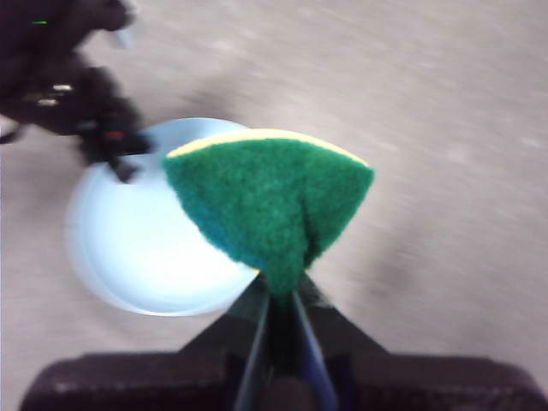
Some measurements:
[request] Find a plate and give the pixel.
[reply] (145, 248)
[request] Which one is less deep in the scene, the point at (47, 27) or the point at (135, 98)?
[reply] point at (47, 27)
